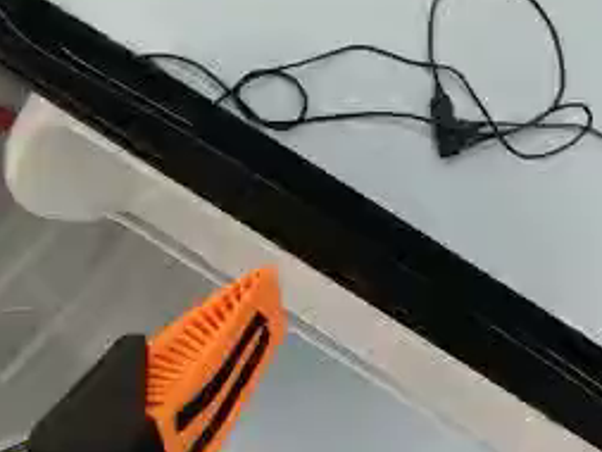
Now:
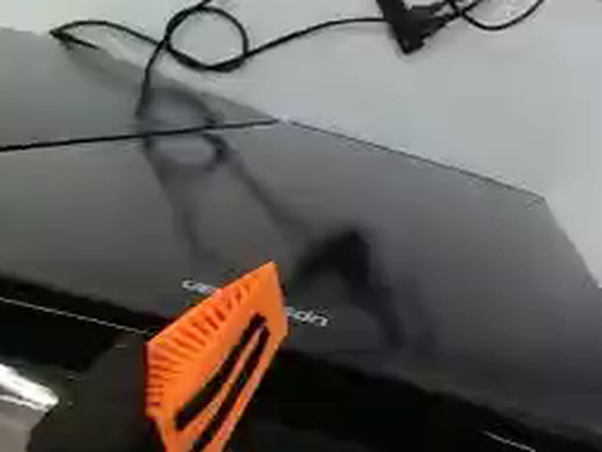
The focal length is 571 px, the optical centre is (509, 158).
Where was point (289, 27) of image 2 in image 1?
[347, 107]
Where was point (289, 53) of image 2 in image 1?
[340, 129]
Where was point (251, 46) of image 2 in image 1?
[308, 114]
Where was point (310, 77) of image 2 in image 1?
[350, 154]
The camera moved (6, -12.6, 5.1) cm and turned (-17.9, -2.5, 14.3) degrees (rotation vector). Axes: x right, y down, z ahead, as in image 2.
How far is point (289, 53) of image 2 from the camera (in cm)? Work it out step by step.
In image 1: (340, 129)
Lens distortion: small
Corrected for the turn = (340, 129) rotated by (17.9, 2.5, -14.3) degrees = (333, -12)
Disparity in y = -12 - 53 = -65 px
Pixels from centre = -12 - 158 = -170 px
Depth = (focal length * move down - pixels from centre * move ahead) / disparity = (571 * (-12.6) - (-170) * 5.1) / (-65) = (-7194.6 - (-867)) / (-65) = -6327.6 / (-65) = 97.3 cm
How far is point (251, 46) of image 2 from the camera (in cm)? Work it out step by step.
In image 1: (308, 114)
Lens distortion: small
Corrected for the turn = (308, 114) rotated by (17.9, 2.5, -14.3) degrees = (296, -19)
Disparity in y = -19 - 46 = -65 px
Pixels from centre = -19 - 158 = -177 px
Depth = (focal length * move down - pixels from centre * move ahead) / disparity = (571 * (-12.6) - (-177) * 5.1) / (-65) = (-7194.6 - (-902.7)) / (-65) = -6291.9 / (-65) = 96.8 cm
